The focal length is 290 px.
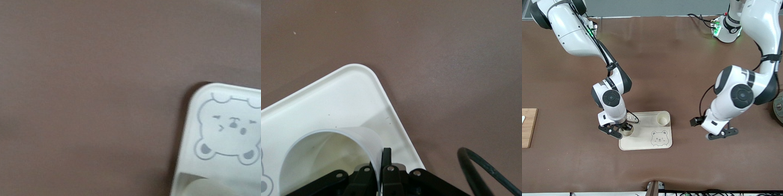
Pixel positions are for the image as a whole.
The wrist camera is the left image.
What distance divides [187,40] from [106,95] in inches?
4.89

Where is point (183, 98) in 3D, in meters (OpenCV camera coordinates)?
(0.068, 0.001, 0.392)

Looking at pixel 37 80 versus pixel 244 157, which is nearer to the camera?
pixel 37 80

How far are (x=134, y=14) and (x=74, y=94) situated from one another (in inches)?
4.84

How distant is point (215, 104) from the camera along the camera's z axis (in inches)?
15.64

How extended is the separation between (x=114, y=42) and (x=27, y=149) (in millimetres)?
175

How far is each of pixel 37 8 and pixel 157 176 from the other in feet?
0.87

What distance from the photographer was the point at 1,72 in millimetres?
341

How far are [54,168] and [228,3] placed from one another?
1.003ft

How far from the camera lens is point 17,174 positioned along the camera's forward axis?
0.36 metres

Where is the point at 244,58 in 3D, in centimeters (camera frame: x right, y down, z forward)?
(14.5, -5.1, 40.2)

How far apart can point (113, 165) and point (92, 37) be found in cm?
16.7

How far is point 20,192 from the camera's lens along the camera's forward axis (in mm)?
359

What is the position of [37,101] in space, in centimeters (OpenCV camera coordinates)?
(-11.7, 0.4, 35.3)

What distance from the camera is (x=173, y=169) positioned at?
39.9cm

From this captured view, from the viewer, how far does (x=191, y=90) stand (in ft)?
1.29

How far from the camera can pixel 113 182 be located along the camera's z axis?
0.38 meters

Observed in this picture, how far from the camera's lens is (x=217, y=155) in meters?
0.41

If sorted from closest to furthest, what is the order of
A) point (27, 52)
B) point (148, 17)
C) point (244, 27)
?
1. point (27, 52)
2. point (148, 17)
3. point (244, 27)

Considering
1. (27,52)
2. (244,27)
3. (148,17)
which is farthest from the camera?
(244,27)

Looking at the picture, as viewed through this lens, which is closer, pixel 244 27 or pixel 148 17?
pixel 148 17

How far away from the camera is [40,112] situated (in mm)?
355

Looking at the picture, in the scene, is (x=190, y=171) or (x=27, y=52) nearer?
(x=27, y=52)
